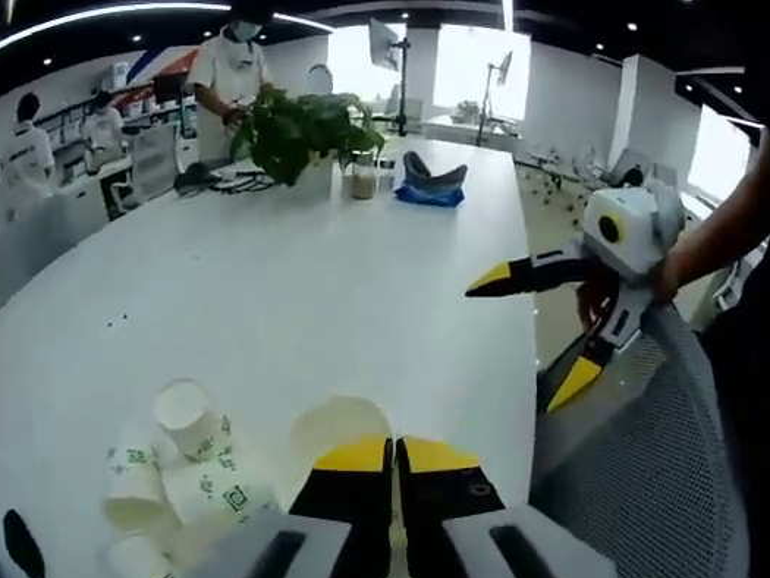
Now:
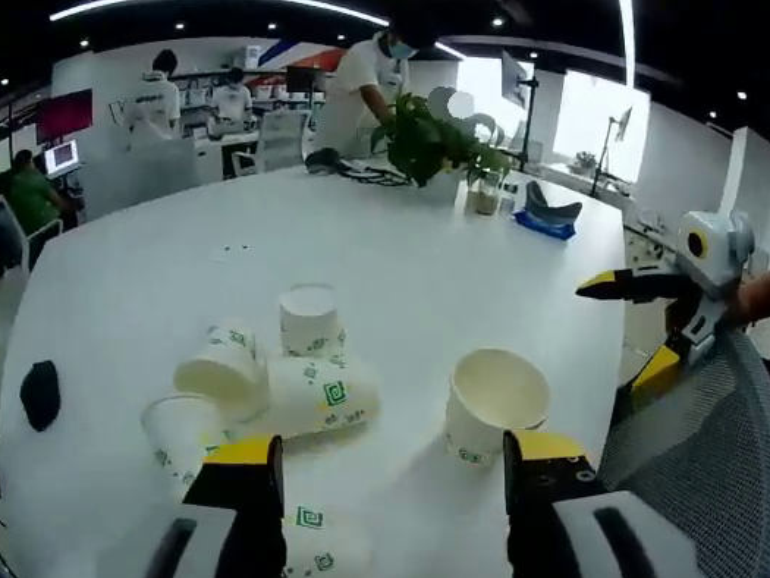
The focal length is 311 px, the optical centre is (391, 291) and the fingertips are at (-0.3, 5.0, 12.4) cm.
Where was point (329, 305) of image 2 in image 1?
[200, 408]
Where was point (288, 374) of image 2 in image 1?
[187, 493]
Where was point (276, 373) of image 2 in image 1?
[176, 495]
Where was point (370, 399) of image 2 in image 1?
[268, 495]
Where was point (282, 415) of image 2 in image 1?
[197, 530]
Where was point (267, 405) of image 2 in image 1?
[180, 523]
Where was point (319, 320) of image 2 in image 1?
[195, 427]
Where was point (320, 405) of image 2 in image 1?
[227, 513]
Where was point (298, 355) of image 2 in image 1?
[194, 461]
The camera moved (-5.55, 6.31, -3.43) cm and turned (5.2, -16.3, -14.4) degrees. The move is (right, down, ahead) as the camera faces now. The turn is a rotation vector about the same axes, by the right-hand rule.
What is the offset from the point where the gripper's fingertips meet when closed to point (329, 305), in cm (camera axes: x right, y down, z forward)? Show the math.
Same point in image 1: (200, 408)
Lens distortion: too large to triangulate
Depth by eye ≈ 25.6 cm
Right of the camera = (x - centre x) · depth / focal length = (329 - 391) · 25.6 / 311 = -5.1 cm
Down from the camera = (y - centre y) · depth / focal length = (305 - 291) · 25.6 / 311 = 1.2 cm
Offset = (right, down, depth) - fingertips = (-5.1, 1.2, 25.6) - (-0.3, 5.0, 12.4) = (-4.8, -3.8, 13.2) cm
Between the fingers? no
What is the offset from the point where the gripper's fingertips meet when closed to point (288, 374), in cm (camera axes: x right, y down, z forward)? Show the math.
Same point in image 1: (187, 493)
Lens distortion: too large to triangulate
Depth by eye ≈ 20.6 cm
Right of the camera ≈ -7.3 cm
Down from the camera ≈ 5.9 cm
Offset = (right, down, depth) - fingertips = (-7.3, 5.9, 20.6) - (-0.3, 5.0, 12.4) = (-7.0, 0.9, 8.2) cm
Between the fingers? no
